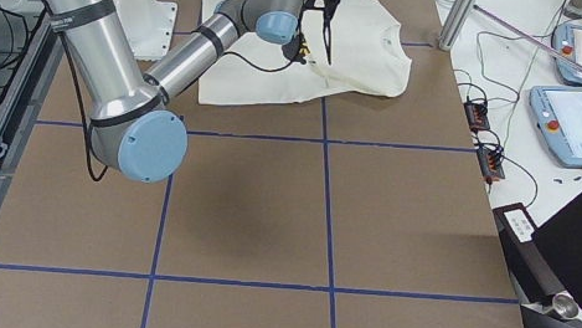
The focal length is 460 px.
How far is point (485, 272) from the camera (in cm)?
103.0
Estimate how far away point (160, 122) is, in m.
0.698
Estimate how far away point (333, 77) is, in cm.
135.1
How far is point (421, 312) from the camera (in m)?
0.980
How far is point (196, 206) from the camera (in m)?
1.121
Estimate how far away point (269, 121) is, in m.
1.277
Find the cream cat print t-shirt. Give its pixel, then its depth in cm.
(369, 54), 143.6 cm
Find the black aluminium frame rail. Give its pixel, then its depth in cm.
(21, 52), 244.5 cm
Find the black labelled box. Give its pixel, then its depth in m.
(535, 275), 1.073 m
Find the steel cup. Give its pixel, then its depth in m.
(562, 303), 1.070 m
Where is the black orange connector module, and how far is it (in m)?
(477, 114), 1.379 m
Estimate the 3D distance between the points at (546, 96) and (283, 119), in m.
0.858
